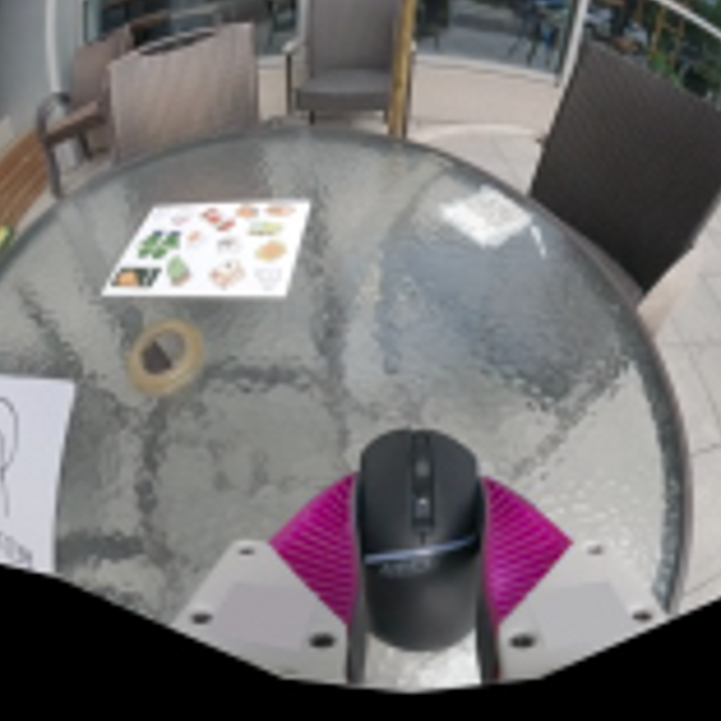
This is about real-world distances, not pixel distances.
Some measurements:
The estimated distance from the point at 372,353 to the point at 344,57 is 2217mm.
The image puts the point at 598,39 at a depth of 1731mm.
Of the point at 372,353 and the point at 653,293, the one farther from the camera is the point at 653,293.
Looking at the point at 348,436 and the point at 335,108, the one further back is the point at 335,108.
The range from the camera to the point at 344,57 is 1787mm.
